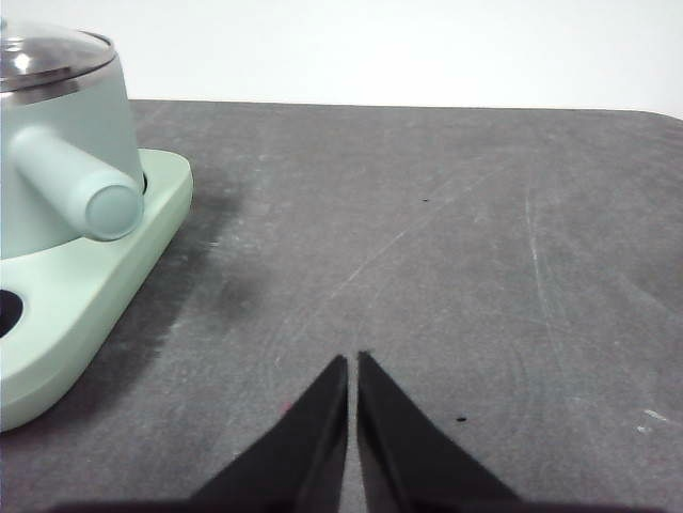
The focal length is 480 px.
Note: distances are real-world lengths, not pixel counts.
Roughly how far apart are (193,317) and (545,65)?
0.585 meters

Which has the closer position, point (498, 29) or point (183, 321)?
point (183, 321)

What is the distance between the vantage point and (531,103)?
0.685 meters

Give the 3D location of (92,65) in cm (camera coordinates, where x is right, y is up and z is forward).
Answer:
(-14.2, 10.4, 26.6)

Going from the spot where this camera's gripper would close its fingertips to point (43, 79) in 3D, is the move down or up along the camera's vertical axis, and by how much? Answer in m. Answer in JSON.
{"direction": "up", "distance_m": 0.117}

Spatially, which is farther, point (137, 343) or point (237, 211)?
point (237, 211)

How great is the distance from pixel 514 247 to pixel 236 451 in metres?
0.266

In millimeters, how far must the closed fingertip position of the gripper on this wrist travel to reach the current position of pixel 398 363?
166

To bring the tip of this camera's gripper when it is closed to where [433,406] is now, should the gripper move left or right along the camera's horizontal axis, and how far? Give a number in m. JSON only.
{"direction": "right", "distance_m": 0.044}

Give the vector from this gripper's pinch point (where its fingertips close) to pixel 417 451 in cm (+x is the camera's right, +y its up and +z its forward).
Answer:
(1.0, -0.2, -4.6)

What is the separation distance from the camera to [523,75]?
0.665 metres

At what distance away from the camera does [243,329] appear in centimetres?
30.3

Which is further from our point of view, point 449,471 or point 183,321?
point 183,321

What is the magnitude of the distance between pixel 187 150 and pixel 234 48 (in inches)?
8.04

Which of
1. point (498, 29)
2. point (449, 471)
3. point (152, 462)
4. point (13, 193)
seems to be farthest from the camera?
point (498, 29)

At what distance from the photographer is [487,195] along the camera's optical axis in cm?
46.8

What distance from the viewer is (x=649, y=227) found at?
0.424 metres

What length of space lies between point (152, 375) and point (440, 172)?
0.352m

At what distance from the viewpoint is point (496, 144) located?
1.903 ft

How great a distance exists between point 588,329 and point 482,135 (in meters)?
0.353

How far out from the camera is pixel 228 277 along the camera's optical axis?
34.9 centimetres

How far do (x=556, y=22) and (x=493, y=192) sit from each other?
0.315m

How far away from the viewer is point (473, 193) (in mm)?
468

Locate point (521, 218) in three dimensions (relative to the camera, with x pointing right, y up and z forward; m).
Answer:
(0.153, 0.033, 0.431)

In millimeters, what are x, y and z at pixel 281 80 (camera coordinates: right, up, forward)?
(-97, 246, 680)

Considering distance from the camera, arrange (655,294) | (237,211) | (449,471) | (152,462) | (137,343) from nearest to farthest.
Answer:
(449,471) < (152,462) < (137,343) < (655,294) < (237,211)

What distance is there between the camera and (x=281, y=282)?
1.130 feet
